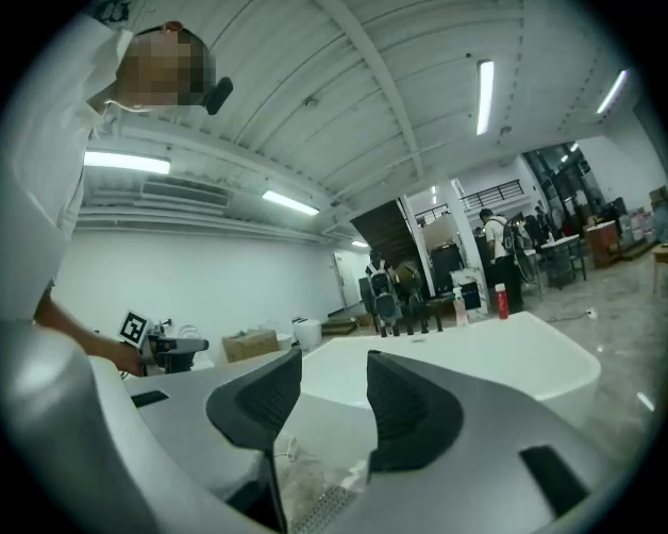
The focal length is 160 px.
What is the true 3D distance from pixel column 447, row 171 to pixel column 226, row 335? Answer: About 5.12m.
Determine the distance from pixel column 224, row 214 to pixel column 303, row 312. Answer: About 2.79m.
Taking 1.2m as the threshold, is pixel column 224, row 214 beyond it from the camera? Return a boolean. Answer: True
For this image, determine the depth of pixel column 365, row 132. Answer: About 1.79m.
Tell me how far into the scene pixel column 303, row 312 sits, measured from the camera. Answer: About 3.88m.
